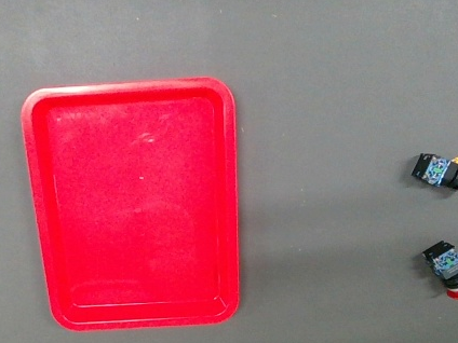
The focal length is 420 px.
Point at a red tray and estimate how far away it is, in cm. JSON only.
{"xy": [132, 203], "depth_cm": 57.0}
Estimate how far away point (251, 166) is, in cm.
56.1
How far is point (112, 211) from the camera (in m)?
0.573
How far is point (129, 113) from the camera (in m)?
0.540
